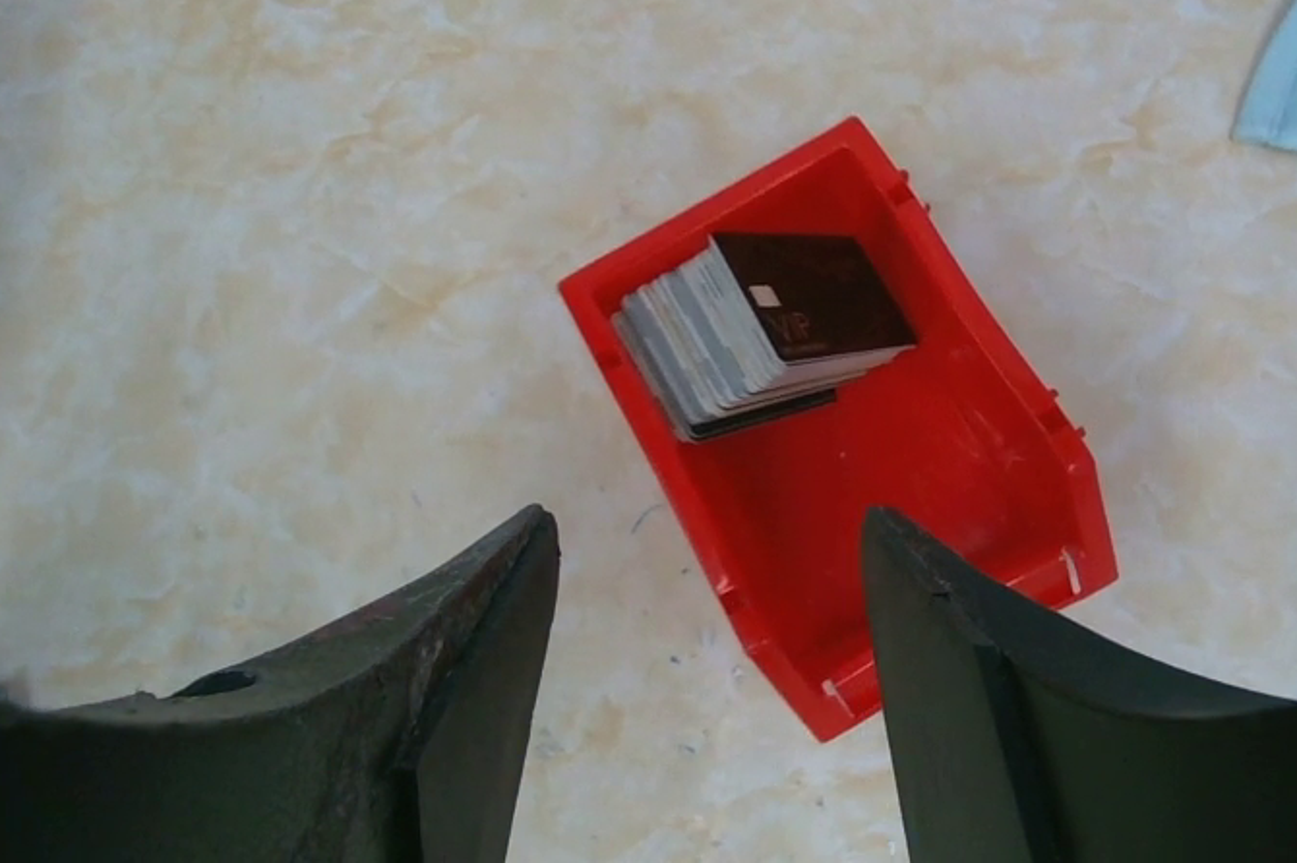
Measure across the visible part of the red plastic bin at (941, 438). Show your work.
True size ≈ 11.8 cm
Opposite edges: (680, 517), (1005, 336)
Size in the image = √((1005 − 680)² + (517 − 336)²) = 372 px
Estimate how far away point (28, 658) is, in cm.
37.6
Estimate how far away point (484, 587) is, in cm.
10.4
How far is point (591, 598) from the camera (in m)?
0.345
